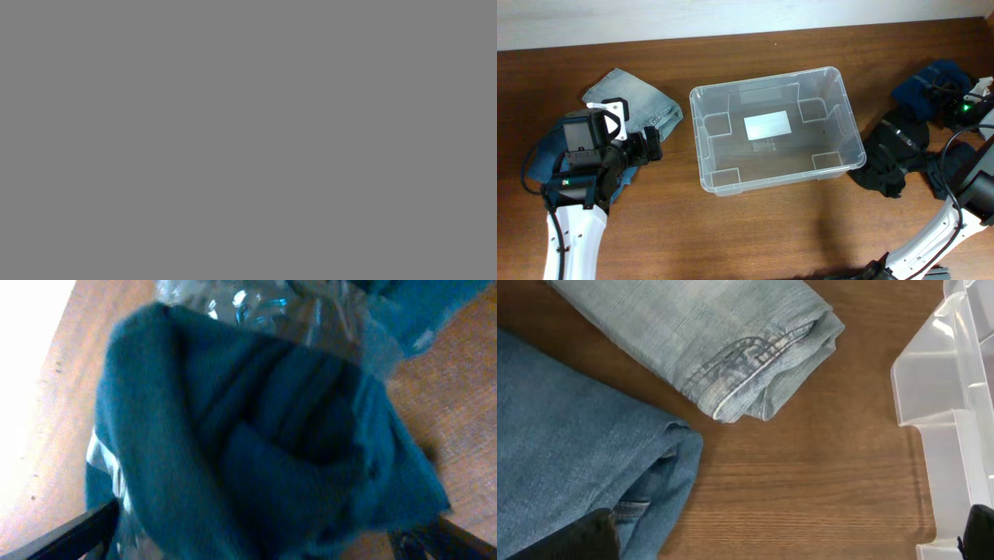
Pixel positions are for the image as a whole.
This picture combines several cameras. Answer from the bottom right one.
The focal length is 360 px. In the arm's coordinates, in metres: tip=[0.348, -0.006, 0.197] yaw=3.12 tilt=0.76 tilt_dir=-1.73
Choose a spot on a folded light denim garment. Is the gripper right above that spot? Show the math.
Folded light denim garment: pixel (684, 306)
Where the gripper would land: (758, 514)
Error right in the image ≈ -0.067 m
Error up in the image ≈ 0.161 m
Image right, in the arm's axes = (cos(yaw), sin(yaw)) = (cos(3.12), sin(3.12)) = (-1.000, 0.022)
Image up, in the arm's axes = (-sin(yaw), cos(yaw)) = (-0.022, -1.000)
Move = error right * image right + error up * image up = -0.067 * (-1.000, 0.022) + 0.161 * (-0.022, -1.000) = (0.063, -0.162) m
Goal = tip + move = (0.348, -0.006) + (0.063, -0.162) = (0.411, -0.168) m
Distance to move = sqrt(0.063^2 + (-0.162)^2) = 0.174 m
Lined up (within 0.02 m)? 0.174 >= 0.02, so no
